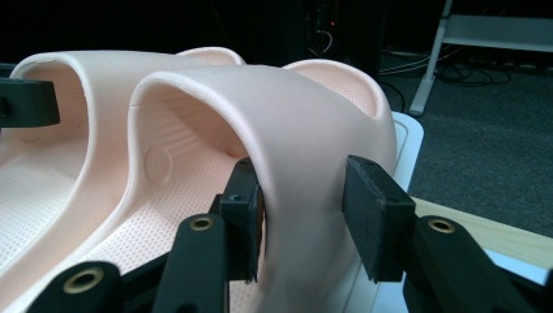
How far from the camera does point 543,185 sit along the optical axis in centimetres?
112.8

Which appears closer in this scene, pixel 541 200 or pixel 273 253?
pixel 273 253

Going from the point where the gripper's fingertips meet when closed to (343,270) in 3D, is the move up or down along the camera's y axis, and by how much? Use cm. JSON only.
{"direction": "down", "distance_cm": 3.8}

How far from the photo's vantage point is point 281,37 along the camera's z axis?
150.2 centimetres

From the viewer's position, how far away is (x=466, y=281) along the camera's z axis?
50mm

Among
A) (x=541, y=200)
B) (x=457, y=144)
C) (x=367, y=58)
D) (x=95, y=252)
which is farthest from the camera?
(x=367, y=58)

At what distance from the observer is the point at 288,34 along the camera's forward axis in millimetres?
1493

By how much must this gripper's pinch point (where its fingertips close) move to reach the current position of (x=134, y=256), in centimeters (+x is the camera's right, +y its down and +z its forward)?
(-7.6, 4.1, 2.2)

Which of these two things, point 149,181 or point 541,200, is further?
point 541,200

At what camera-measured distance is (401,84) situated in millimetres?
1775

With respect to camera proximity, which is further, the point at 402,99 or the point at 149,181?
the point at 402,99

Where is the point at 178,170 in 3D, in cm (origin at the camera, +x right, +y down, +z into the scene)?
(-5.9, 0.8, 17.0)

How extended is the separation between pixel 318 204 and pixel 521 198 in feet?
4.54

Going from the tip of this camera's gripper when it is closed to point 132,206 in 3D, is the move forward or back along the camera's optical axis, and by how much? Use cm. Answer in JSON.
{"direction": "forward", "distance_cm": 3.9}

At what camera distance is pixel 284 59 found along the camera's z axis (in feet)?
5.22

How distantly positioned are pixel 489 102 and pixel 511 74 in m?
0.35

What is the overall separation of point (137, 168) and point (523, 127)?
176.7 centimetres

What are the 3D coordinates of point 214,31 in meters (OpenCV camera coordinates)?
(-0.308, -0.622, 1.411)

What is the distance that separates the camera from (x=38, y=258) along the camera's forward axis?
14.2 centimetres

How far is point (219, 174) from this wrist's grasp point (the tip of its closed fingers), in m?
0.08

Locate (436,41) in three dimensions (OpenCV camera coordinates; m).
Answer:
(0.879, -0.634, 1.547)

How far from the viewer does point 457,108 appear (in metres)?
1.53

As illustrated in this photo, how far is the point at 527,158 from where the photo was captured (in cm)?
122.8

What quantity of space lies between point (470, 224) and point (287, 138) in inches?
13.73

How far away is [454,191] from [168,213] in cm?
128.9

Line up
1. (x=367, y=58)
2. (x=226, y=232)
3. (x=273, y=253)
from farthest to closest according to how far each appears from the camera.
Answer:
(x=367, y=58) > (x=273, y=253) > (x=226, y=232)
